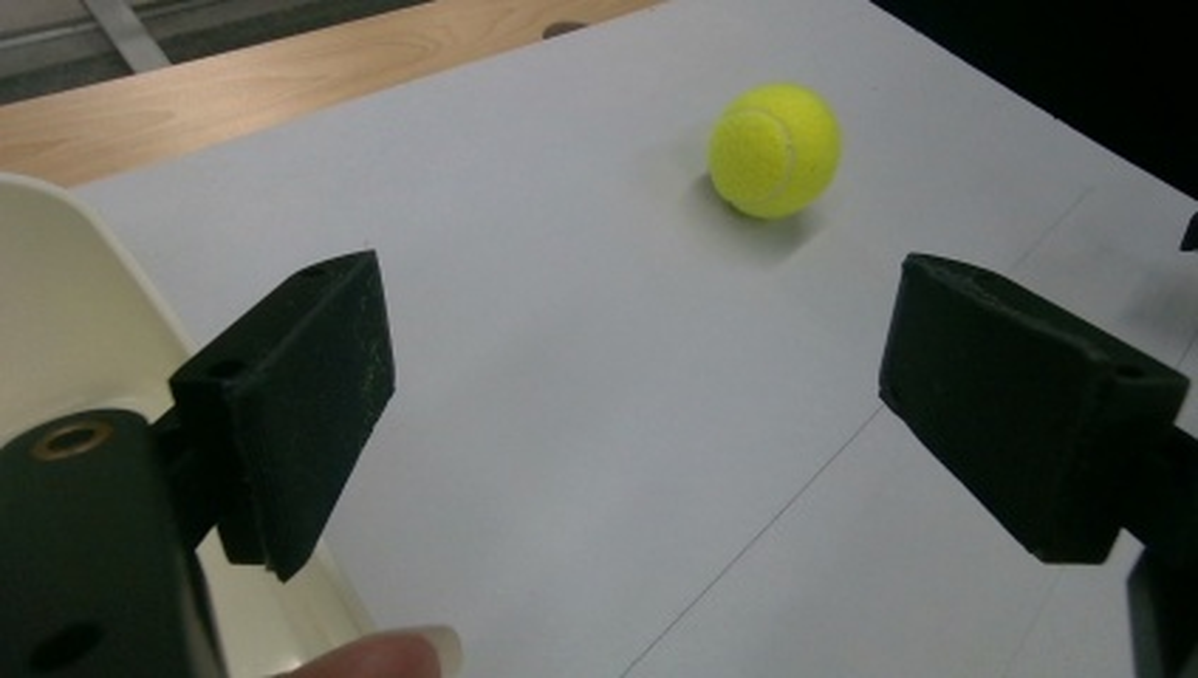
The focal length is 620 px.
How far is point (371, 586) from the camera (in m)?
0.20
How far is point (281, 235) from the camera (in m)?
0.27
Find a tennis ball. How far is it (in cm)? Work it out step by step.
Location: (775, 134)
Edge pixels: (775, 86), (775, 218)
Apparent size = 218 - 86 = 132 px
Physical size ≈ 6.4 cm
Depth = focal length · physical size / apparent size = 620 · 6.4 / 132 = 30.1 cm
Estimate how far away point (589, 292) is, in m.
0.28
